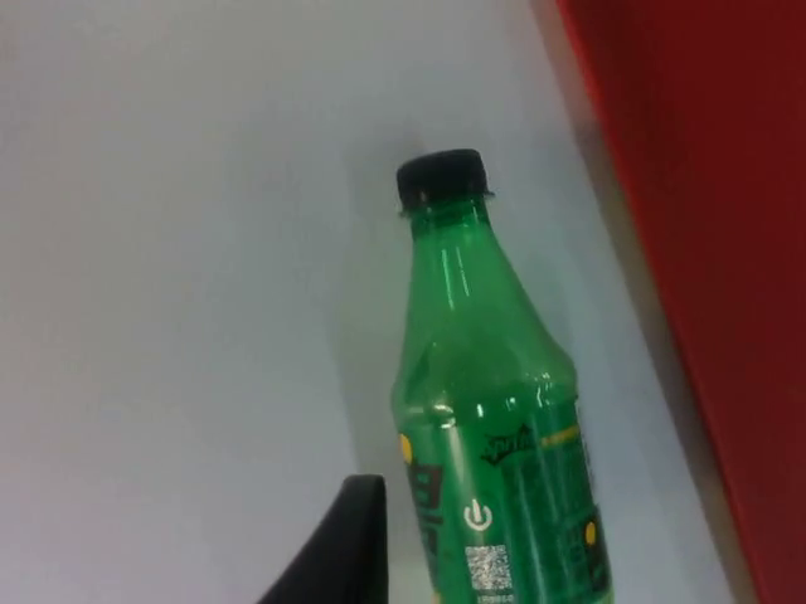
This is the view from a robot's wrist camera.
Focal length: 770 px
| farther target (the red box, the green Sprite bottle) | red box |
